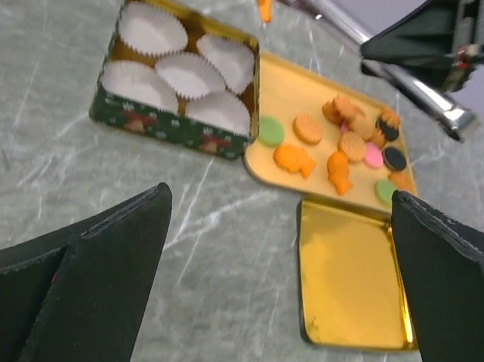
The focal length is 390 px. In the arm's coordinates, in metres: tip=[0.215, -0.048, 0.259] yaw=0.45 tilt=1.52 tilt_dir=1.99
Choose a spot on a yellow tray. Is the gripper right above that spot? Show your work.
Yellow tray: pixel (354, 307)
Spot straight below the gripper: (120, 319)
Gap right in the image ≈ 0.255 m
Gap up in the image ≈ 0.048 m
Image right, in the arm's axes = (cos(yaw), sin(yaw)) = (cos(0.45), sin(0.45)) = (0.900, 0.435)
Image up, in the arm's axes = (-sin(yaw), cos(yaw)) = (-0.435, 0.900)
Move = gap right · image right + gap up · image up = 0.255 · (0.900, 0.435) + 0.048 · (-0.435, 0.900) = (0.209, 0.154) m
Target = tip + move = (0.215, -0.048) + (0.209, 0.154) = (0.424, 0.106) m
Distance to move = √(0.209² + 0.154²) = 0.260 m
Lined up (within 0.02 m)? 0.260 ≥ 0.02, so no
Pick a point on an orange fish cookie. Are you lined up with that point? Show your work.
Orange fish cookie: pixel (290, 158)
Spot straight below the gripper: (120, 319)
Gap right in the image ≈ 0.152 m
Gap up in the image ≈ 0.214 m
Image right, in the arm's axes = (cos(yaw), sin(yaw)) = (cos(0.45), sin(0.45)) = (0.900, 0.435)
Image up, in the arm's axes = (-sin(yaw), cos(yaw)) = (-0.435, 0.900)
Move = gap right · image right + gap up · image up = 0.152 · (0.900, 0.435) + 0.214 · (-0.435, 0.900) = (0.044, 0.259) m
Target = tip + move = (0.215, -0.048) + (0.044, 0.259) = (0.259, 0.211) m
Distance to move = √(0.044² + 0.259²) = 0.263 m
Lined up (within 0.02 m)? 0.263 ≥ 0.02, so no
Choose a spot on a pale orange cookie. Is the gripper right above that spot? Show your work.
Pale orange cookie: pixel (308, 129)
Spot straight below the gripper: (120, 319)
Gap right in the image ≈ 0.181 m
Gap up in the image ≈ 0.277 m
Image right, in the arm's axes = (cos(yaw), sin(yaw)) = (cos(0.45), sin(0.45)) = (0.900, 0.435)
Image up, in the arm's axes = (-sin(yaw), cos(yaw)) = (-0.435, 0.900)
Move = gap right · image right + gap up · image up = 0.181 · (0.900, 0.435) + 0.277 · (-0.435, 0.900) = (0.042, 0.328) m
Target = tip + move = (0.215, -0.048) + (0.042, 0.328) = (0.257, 0.280) m
Distance to move = √(0.042² + 0.328²) = 0.331 m
Lined up (within 0.02 m)? 0.331 ≥ 0.02, so no
